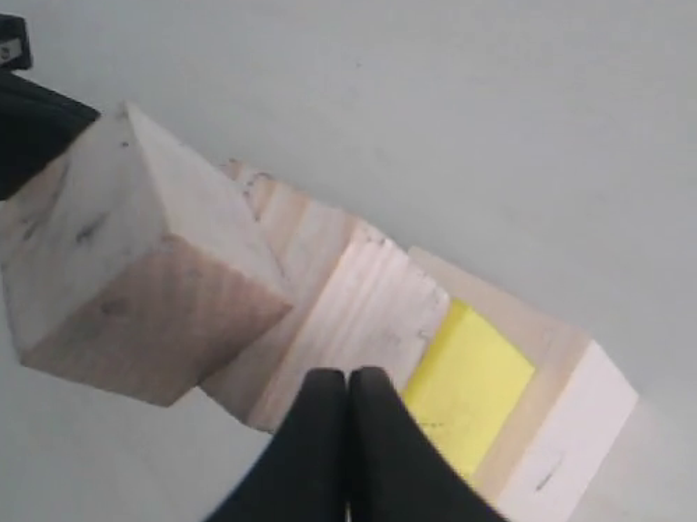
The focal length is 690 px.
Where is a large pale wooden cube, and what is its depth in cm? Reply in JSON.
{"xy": [143, 277], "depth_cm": 12.4}
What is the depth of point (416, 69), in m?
0.420
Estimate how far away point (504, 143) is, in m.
0.365
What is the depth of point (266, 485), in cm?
8.1
